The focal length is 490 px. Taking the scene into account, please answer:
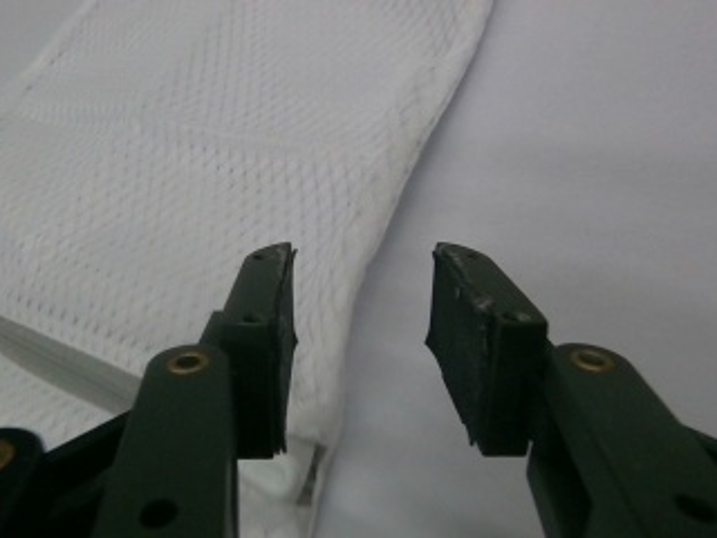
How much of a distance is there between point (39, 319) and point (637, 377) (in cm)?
21.4

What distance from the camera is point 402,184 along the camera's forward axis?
0.560 ft

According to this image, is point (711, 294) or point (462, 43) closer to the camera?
point (711, 294)

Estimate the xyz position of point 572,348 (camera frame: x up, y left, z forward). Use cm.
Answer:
(-1.2, -3.2, 7.5)

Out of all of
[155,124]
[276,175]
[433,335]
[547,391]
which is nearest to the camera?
[547,391]

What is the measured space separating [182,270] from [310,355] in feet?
0.23

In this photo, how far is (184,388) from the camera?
65 mm

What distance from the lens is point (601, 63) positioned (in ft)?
0.56

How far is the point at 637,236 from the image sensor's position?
0.462 feet

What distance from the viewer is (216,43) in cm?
25.4

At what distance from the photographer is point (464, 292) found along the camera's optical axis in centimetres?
8.6

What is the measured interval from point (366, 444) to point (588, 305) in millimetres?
72

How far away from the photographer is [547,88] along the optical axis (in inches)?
6.85

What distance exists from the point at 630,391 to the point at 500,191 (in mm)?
105

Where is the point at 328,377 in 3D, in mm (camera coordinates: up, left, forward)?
(-32, 9, 145)

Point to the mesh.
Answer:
(196, 169)

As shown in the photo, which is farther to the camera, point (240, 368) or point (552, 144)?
point (552, 144)

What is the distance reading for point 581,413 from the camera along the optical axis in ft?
0.20
